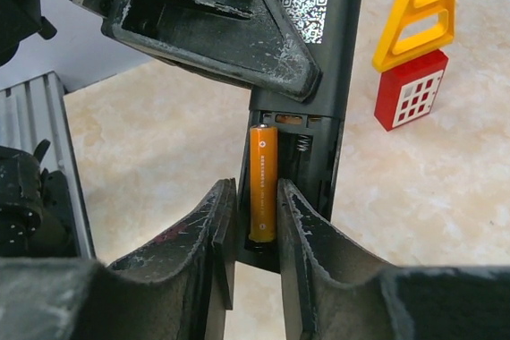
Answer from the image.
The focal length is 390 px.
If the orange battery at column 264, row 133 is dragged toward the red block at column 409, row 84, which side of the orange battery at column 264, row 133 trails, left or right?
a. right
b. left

b. left

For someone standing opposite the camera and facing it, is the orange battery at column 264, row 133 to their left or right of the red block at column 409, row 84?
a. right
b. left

a. right

